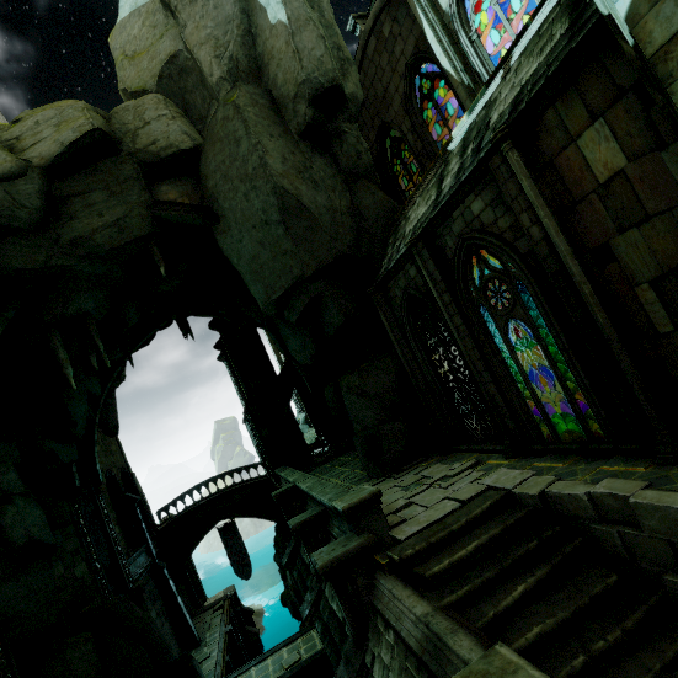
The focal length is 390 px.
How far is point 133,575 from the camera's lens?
65.1 feet

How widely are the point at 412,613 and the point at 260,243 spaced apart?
11.0 meters

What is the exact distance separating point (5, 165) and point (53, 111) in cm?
252

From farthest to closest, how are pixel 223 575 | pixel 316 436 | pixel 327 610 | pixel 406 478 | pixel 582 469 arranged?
1. pixel 223 575
2. pixel 316 436
3. pixel 406 478
4. pixel 327 610
5. pixel 582 469

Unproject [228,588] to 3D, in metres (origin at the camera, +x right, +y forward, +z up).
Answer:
(-9.91, 33.84, -22.38)

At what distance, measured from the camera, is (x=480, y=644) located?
176 inches

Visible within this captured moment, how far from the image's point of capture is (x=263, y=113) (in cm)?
1271

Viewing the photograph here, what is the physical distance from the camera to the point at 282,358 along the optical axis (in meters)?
40.8

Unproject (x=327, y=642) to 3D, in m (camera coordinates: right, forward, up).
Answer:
(-0.26, 8.80, -7.09)

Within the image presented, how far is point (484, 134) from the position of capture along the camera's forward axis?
7818mm

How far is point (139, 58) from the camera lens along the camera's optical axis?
50.4 ft

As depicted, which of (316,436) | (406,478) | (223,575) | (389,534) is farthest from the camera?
(223,575)

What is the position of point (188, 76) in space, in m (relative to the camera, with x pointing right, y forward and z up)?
(-5.42, 14.55, 9.37)

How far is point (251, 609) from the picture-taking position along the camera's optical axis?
3202 cm

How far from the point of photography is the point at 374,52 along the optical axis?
1522cm

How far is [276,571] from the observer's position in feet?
206

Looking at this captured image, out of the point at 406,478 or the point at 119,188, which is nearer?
the point at 406,478

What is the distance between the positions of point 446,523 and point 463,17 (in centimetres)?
1329

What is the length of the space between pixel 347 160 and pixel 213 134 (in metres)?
4.52

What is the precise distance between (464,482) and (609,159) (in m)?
6.67

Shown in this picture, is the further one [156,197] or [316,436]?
[316,436]

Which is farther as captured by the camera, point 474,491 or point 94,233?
point 94,233

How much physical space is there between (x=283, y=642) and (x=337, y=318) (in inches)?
679
